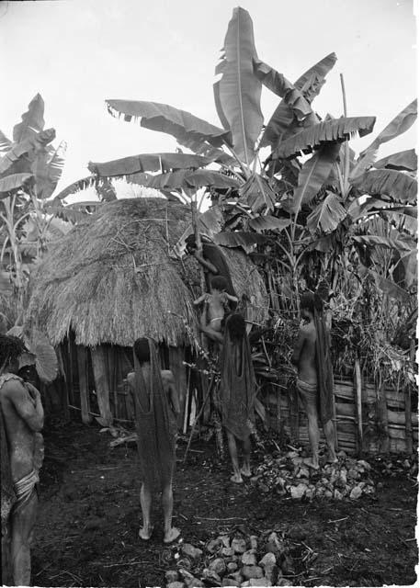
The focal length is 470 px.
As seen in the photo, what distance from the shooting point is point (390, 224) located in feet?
28.8

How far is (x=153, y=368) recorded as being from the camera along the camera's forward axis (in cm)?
376

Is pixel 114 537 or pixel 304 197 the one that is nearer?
pixel 114 537

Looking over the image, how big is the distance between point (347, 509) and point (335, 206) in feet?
12.7

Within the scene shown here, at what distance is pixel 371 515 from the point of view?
14.3ft

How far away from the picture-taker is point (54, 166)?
10.1 metres

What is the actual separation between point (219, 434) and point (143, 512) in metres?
2.00

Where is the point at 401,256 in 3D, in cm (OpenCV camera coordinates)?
(333, -65, 823)

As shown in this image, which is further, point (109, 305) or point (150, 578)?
point (109, 305)

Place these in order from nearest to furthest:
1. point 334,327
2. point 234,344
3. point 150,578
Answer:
point 150,578 < point 234,344 < point 334,327

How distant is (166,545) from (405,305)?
495 cm

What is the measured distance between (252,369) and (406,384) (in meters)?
1.79

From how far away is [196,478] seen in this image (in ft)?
17.9

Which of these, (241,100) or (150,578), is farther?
(241,100)

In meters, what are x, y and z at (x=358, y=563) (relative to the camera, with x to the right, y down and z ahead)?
(1.14, 2.07, 3.63)

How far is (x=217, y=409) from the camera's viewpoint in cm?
594

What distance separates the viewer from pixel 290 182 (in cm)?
811

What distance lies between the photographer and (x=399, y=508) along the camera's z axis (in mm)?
4508

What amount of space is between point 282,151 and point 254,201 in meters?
0.83

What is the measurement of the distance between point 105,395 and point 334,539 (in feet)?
13.5

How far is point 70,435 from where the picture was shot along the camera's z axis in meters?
6.88

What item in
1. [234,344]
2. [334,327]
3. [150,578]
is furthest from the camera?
[334,327]

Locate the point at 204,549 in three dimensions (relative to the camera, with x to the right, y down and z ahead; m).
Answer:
(-0.05, 2.10, 3.88)
